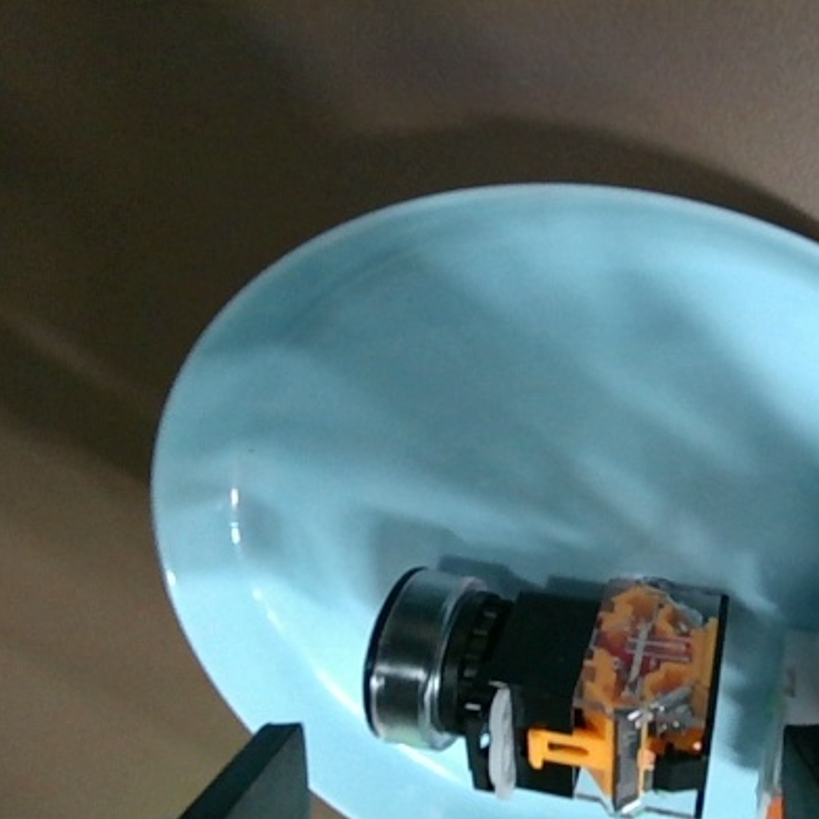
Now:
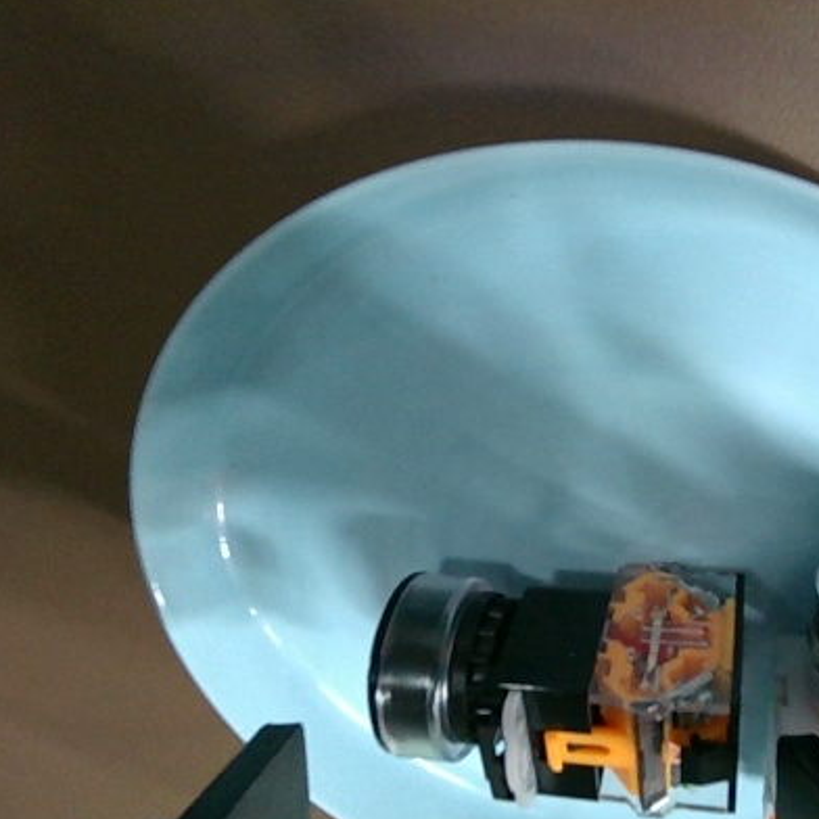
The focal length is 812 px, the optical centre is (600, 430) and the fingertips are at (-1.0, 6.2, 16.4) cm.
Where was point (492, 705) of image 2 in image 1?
[482, 700]
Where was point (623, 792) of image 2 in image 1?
[597, 793]
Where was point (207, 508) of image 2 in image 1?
[222, 494]
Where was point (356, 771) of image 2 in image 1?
[343, 753]
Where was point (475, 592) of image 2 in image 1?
[471, 591]
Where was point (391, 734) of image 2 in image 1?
[382, 720]
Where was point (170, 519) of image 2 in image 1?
[186, 500]
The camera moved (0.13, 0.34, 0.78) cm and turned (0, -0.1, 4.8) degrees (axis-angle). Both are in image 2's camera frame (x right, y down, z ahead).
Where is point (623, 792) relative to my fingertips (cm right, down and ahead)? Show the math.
Same point in image 1: (597, 793)
Lens distortion: small
With the camera's turn undone = (597, 793) rotated by (0, 0.1, -4.8) degrees = (629, 792)
Shift in x = 629 − 623 = 6 px, too small to triangulate
Depth ≈ 14.6 cm
Right of the camera = (x − centre x) × depth / focal length = (623 − 600) × 14.6 / 812 = 0.4 cm
Down from the camera = (y − centre y) × depth / focal length = (792 − 430) × 14.6 / 812 = 6.5 cm
Offset = (right, down, depth) − fingertips = (0.4, 6.5, 14.6) − (-1.0, 6.2, 16.4) = (1.4, 0.3, -1.8) cm
Between the fingers? yes
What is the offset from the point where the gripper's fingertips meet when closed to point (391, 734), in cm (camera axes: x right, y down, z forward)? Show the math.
Same point in image 1: (382, 720)
Lens distortion: small
With the camera's turn undone = (382, 720) rotated by (0, 0.1, -4.8) degrees = (409, 737)
Shift in x = 409 − 391 = 18 px
Pixels from centre = 409 − 600 = -191 px
Depth = (focal length × move right − pixels from centre × move ahead) / shift = (812 × 0.13 − (-191) × 0.78) / 18 = (105.56 − (-148.98)) / 18 = 254.54 / 18 = 14.1 cm
Right of the camera = (x − centre x) × depth / focal length = (391 − 600) × 14.1 / 812 = -3.6 cm
Down from the camera = (y − centre y) × depth / focal length = (734 − 430) × 14.1 / 812 = 5.3 cm
Offset = (right, down, depth) − fingertips = (-3.6, 5.3, 14.1) − (-1.0, 6.2, 16.4) = (-2.6, -0.9, -2.3) cm
Between the fingers? maybe
